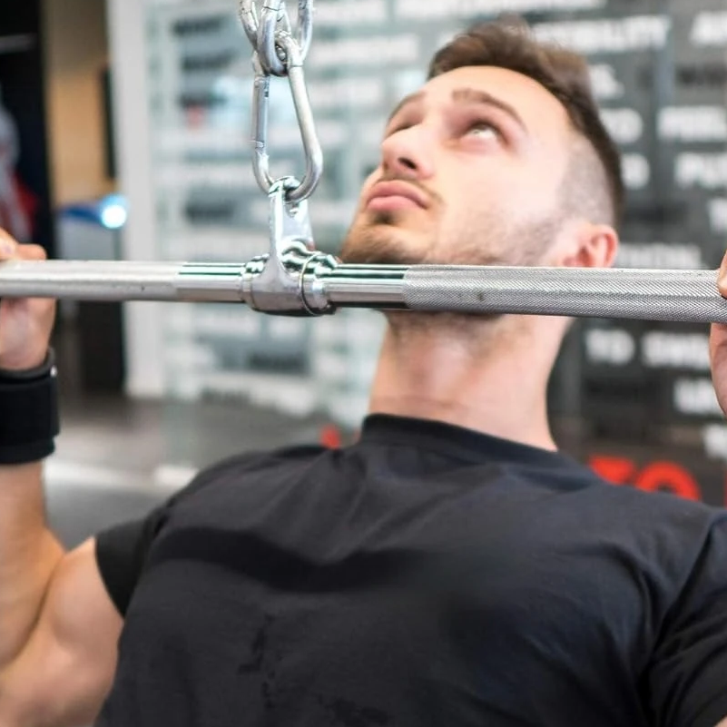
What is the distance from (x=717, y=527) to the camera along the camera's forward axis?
1.12 meters

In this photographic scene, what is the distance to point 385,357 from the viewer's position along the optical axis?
1.39m

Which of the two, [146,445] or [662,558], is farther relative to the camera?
[146,445]

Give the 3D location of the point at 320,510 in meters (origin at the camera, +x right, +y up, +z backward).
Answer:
(-0.04, -0.13, -1.18)

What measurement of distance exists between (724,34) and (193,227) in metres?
2.23

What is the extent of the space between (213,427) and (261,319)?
1.78ft

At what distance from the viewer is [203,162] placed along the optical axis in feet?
16.6

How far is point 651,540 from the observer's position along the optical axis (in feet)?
3.54

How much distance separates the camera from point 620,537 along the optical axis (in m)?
1.07

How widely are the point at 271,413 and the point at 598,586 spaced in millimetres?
3902

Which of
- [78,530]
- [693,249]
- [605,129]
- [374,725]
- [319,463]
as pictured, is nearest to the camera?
[374,725]

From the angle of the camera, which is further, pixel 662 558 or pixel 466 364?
pixel 466 364

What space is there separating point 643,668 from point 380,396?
1.49 feet

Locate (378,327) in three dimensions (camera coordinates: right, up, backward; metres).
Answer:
(0.05, 0.12, -4.54)

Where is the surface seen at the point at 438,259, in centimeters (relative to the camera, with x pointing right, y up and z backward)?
(7, 10, -131)

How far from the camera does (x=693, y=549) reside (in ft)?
3.54

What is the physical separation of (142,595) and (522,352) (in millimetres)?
458

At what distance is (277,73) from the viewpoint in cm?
87

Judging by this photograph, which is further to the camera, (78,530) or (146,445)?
(146,445)

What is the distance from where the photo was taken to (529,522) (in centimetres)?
109

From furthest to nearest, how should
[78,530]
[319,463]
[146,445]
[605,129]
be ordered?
[146,445], [78,530], [605,129], [319,463]

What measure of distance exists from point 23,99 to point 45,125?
0.39 m

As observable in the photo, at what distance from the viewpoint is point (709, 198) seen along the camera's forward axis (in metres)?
3.73
